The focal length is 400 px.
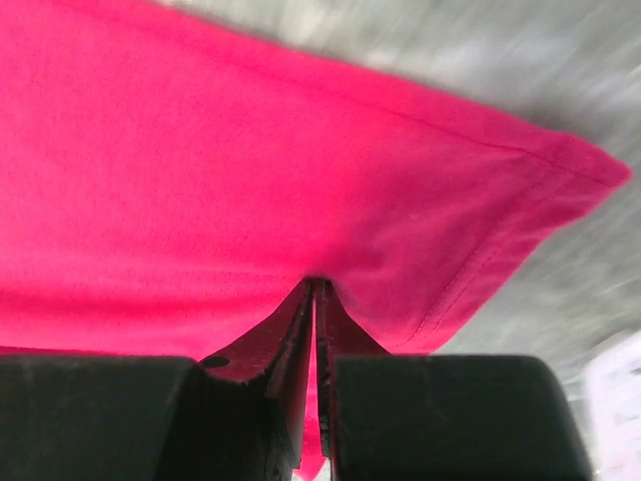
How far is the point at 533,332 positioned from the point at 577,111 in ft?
0.335

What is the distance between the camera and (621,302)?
0.158 meters

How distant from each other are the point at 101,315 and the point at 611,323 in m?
0.211

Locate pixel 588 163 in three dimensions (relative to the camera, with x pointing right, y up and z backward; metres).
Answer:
(0.075, 0.022, -0.113)

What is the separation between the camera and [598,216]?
0.129m

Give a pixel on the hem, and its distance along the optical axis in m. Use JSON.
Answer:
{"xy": [471, 272], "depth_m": 0.141}

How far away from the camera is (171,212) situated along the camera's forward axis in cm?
12.3

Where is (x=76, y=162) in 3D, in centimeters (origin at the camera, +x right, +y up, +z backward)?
(-7.2, 2.2, -11.1)

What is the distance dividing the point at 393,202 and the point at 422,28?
0.049 metres

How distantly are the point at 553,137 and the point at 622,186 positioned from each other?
0.034 metres

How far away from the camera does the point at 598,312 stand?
0.531 feet

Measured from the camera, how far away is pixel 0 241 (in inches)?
5.04

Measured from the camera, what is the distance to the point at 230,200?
0.121 meters

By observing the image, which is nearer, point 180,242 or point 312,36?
point 312,36

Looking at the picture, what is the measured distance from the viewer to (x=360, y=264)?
14.0cm

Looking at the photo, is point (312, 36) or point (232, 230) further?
point (232, 230)

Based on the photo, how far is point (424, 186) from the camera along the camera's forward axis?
0.119 meters
